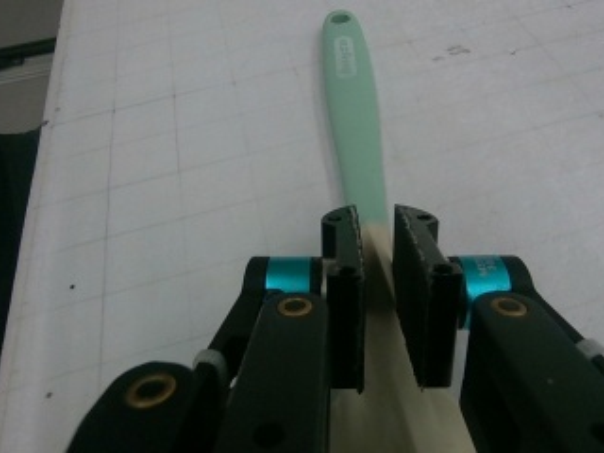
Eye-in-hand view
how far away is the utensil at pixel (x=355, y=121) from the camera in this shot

Around 13.8 centimeters.

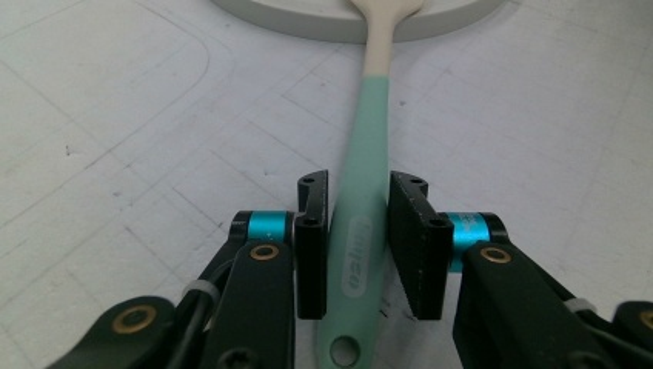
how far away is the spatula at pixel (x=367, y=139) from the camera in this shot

Around 10.8 centimeters.

